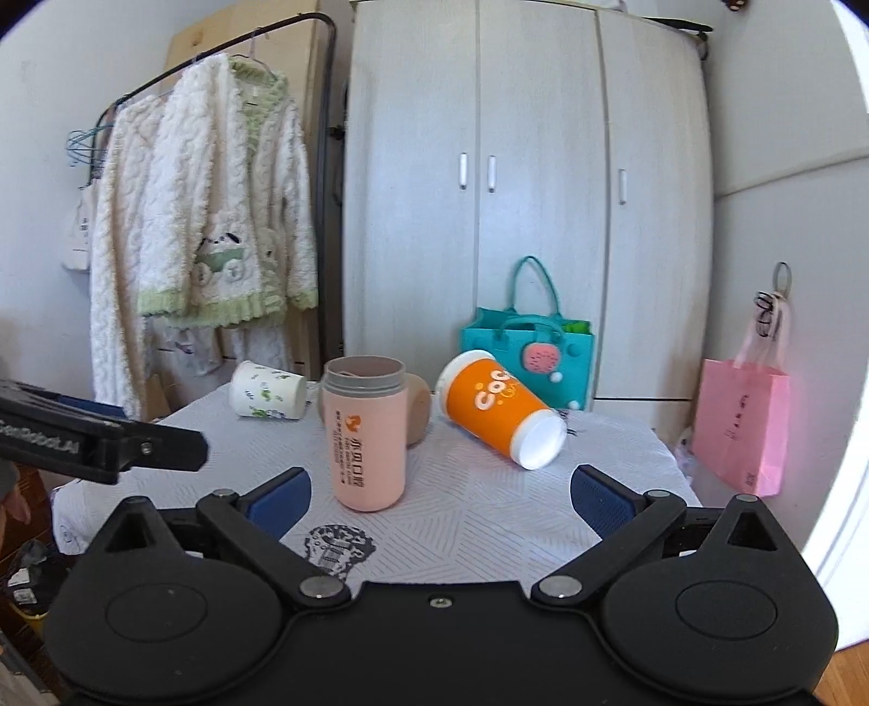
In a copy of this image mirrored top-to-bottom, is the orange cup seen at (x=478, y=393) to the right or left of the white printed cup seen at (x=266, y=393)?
Right
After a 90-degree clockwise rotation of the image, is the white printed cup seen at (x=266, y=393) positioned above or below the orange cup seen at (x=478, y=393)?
Above
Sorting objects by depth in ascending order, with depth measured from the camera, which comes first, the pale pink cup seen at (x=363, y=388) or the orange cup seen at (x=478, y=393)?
The pale pink cup
